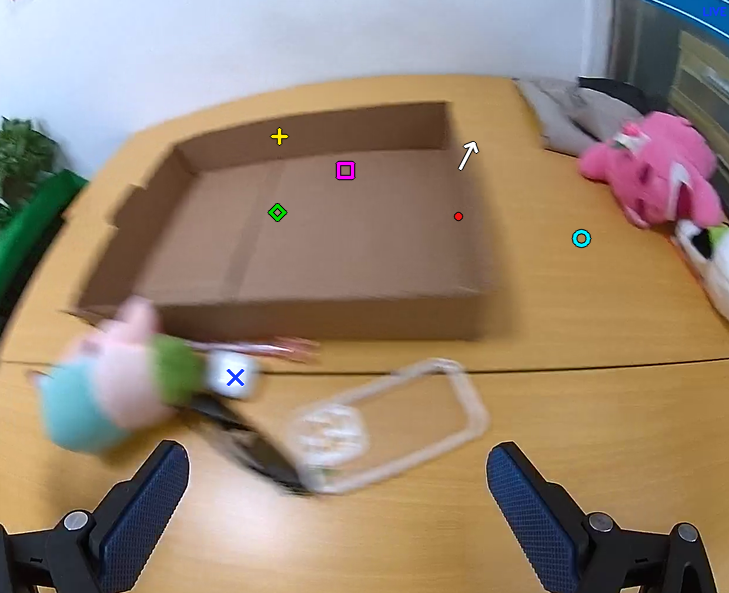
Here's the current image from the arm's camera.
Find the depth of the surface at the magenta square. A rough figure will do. 20 inches
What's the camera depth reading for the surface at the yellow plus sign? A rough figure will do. 19 inches
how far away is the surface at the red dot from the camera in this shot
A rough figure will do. 16 inches
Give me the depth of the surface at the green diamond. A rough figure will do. 18 inches
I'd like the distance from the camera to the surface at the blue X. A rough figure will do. 12 inches
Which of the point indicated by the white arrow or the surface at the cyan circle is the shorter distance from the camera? the surface at the cyan circle
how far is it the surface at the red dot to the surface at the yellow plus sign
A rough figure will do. 11 inches
